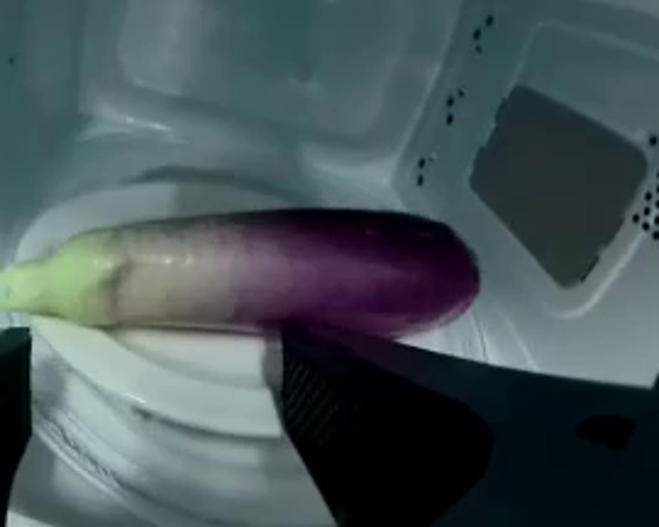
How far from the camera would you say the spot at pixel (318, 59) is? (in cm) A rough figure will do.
23 centimeters
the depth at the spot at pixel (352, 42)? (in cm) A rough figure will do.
23 centimeters
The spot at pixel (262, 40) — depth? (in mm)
216 millimeters
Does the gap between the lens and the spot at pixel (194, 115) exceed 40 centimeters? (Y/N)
N
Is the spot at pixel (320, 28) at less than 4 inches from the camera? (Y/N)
N
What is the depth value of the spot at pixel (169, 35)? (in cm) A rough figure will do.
20 centimeters
